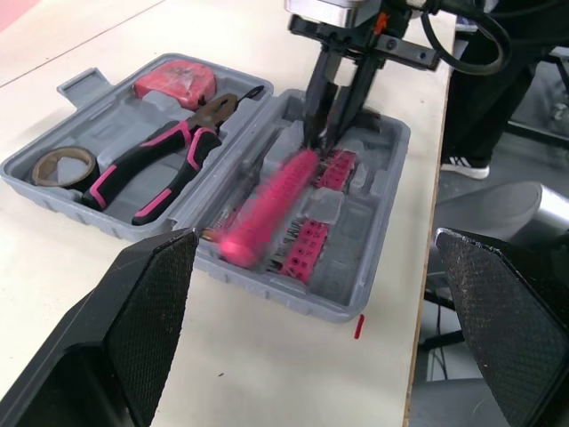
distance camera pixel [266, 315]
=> 0.199 meters
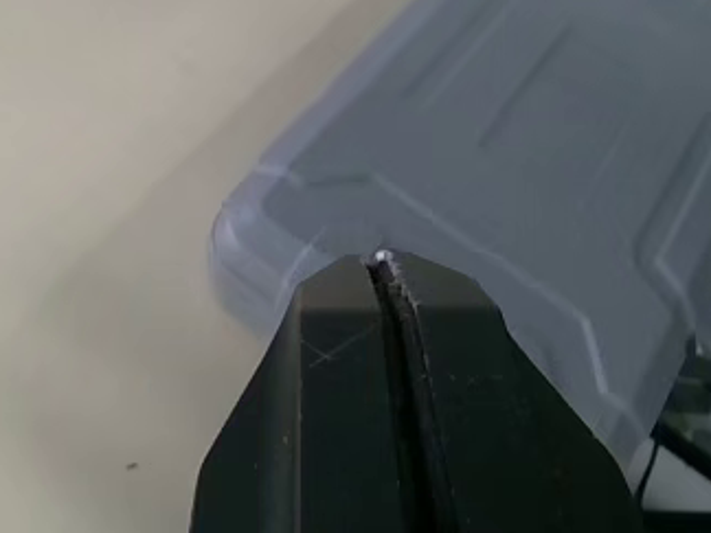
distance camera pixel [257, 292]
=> 0.220 meters
